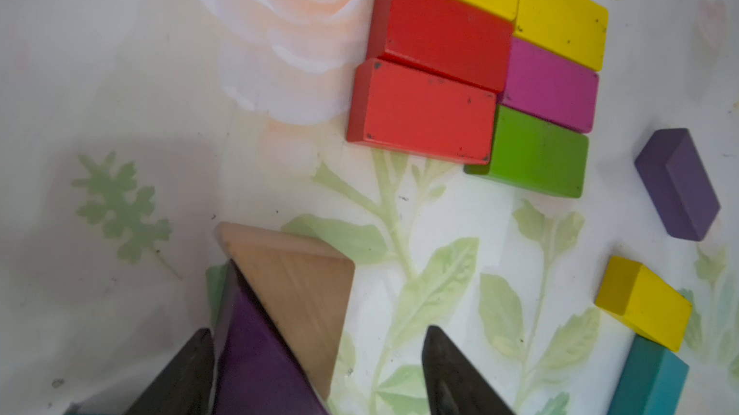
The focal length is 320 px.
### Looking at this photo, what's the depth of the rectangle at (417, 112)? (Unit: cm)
12.6

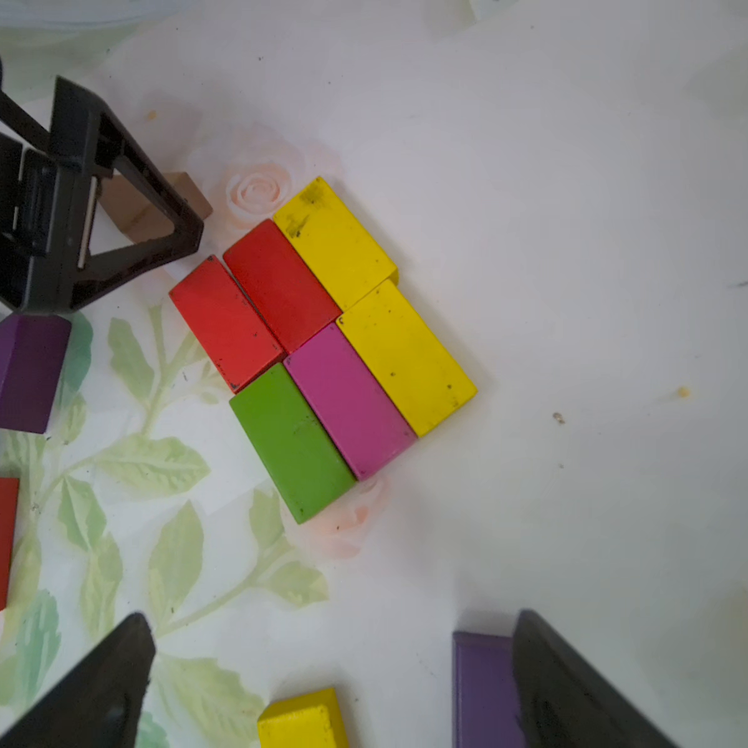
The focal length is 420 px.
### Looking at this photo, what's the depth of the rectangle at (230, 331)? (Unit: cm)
19.4

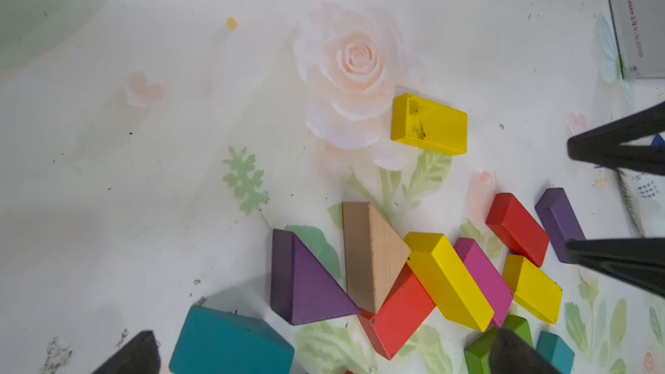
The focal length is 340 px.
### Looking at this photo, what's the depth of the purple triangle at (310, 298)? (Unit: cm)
16.8

